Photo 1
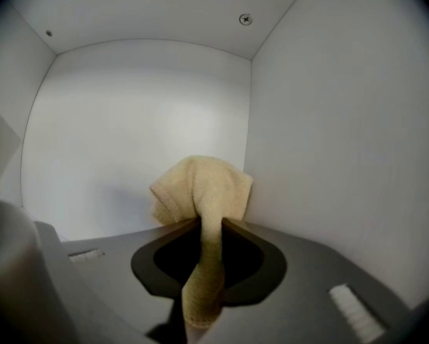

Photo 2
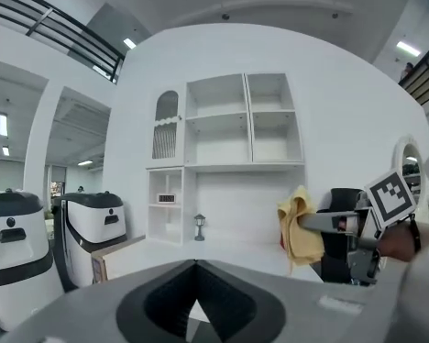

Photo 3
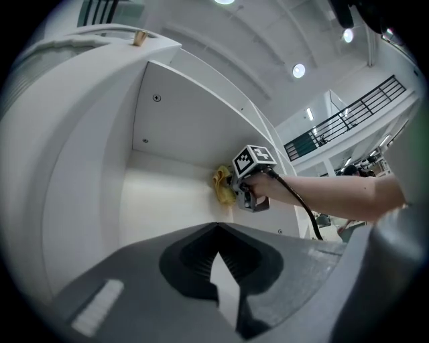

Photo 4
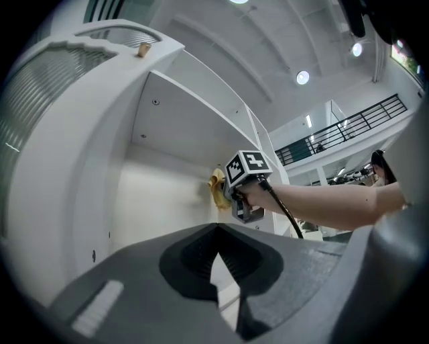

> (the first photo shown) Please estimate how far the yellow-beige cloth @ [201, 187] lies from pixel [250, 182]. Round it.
2 in
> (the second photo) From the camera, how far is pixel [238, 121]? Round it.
37 in
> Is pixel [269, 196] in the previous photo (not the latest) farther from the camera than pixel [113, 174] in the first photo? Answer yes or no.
yes
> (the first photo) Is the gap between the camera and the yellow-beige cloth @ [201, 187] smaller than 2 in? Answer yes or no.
no
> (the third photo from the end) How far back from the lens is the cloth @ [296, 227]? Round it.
9 in
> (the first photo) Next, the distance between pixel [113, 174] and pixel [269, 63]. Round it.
8 in
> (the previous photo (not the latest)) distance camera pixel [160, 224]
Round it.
9 in
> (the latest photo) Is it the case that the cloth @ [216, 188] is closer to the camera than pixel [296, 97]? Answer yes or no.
yes
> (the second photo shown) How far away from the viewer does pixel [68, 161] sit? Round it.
148 in
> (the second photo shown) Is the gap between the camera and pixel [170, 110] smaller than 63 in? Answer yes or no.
yes
